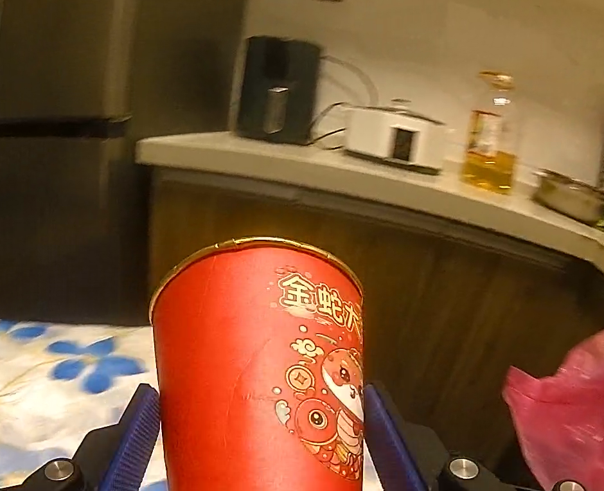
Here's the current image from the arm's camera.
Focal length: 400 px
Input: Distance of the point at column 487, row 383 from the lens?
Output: 80.4 centimetres
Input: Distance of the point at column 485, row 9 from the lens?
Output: 103.6 centimetres
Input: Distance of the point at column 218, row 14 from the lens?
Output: 97.4 centimetres
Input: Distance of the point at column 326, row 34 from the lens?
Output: 114.9 centimetres
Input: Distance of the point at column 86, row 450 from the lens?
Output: 7.3 centimetres
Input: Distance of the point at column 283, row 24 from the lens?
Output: 115.9 centimetres
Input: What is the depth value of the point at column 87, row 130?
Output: 65.2 centimetres
